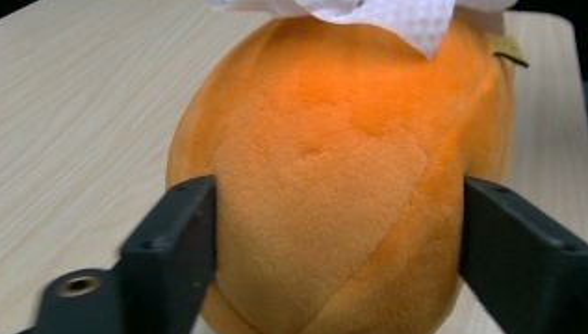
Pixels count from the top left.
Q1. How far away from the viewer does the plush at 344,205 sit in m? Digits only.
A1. 0.080

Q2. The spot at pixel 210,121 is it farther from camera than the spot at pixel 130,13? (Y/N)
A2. N

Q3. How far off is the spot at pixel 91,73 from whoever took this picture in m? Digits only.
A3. 0.358

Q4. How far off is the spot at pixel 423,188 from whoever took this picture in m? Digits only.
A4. 0.081

